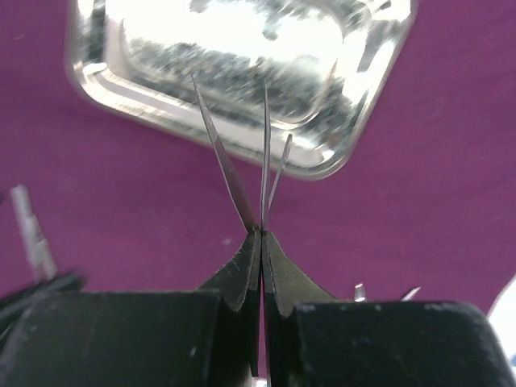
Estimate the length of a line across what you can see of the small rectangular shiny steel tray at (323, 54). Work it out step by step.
Physical size ≈ 25.2 cm
Edge pixels: (81, 89), (379, 89)
Size in pixels = 379 - 81 = 298 px
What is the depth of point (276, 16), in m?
0.24
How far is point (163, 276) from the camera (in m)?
0.35
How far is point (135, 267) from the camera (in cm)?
35.1
